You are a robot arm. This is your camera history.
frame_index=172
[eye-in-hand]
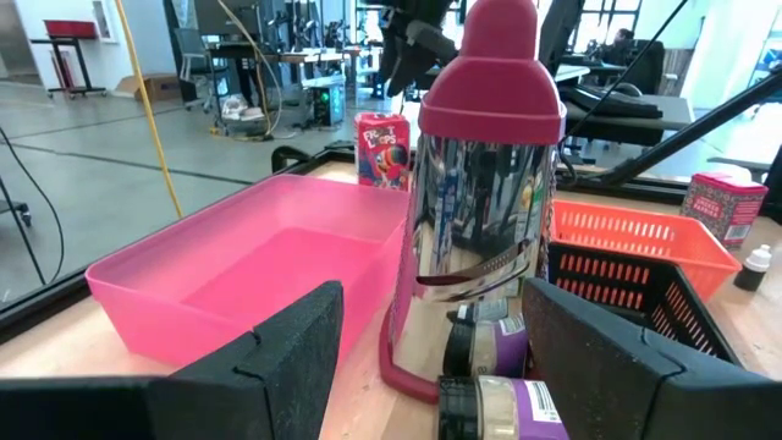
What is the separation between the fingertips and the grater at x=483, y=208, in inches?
4.7

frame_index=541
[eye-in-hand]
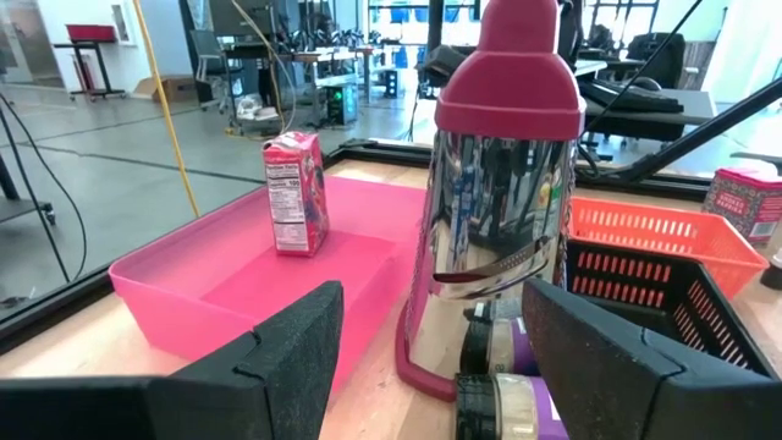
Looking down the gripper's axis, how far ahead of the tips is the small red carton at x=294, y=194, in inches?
11.0

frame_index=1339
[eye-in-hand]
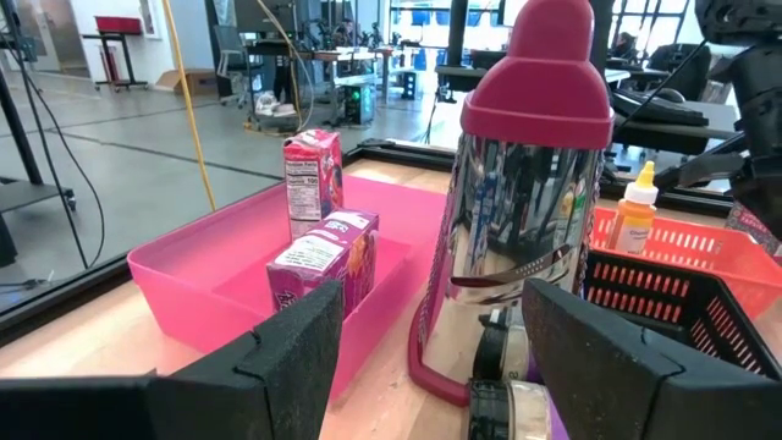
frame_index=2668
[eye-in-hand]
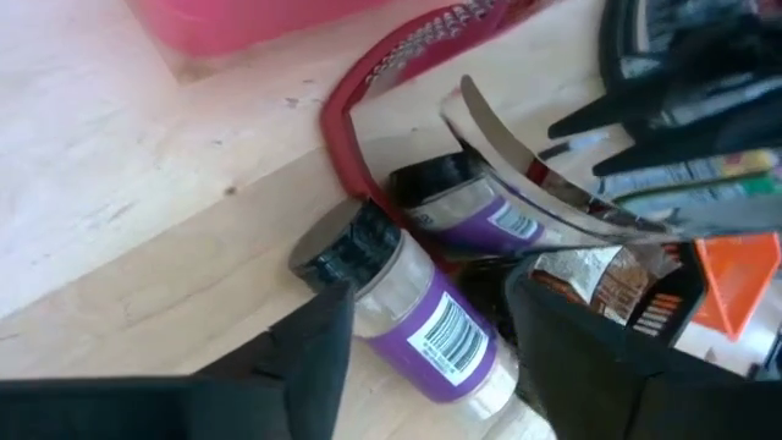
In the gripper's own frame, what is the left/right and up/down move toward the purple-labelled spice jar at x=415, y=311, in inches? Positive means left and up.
0.1, -1.2

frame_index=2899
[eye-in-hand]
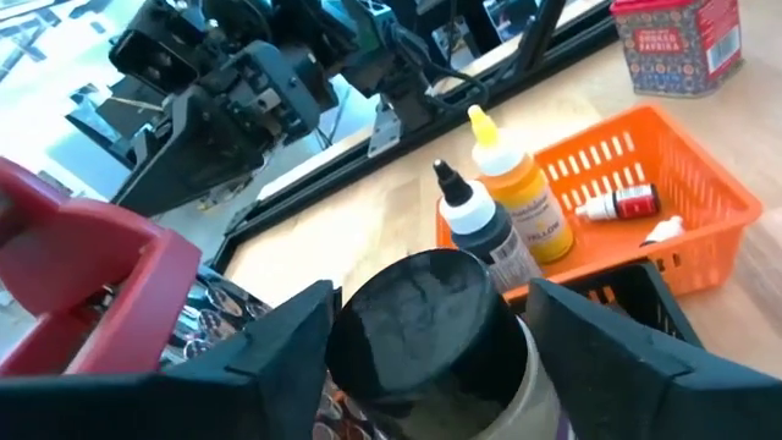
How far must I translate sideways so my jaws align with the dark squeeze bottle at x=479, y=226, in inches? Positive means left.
-1.3

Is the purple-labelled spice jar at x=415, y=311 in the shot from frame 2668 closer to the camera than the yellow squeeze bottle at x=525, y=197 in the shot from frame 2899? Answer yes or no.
Yes

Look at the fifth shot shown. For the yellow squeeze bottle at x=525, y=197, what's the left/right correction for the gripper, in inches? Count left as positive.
-2.6

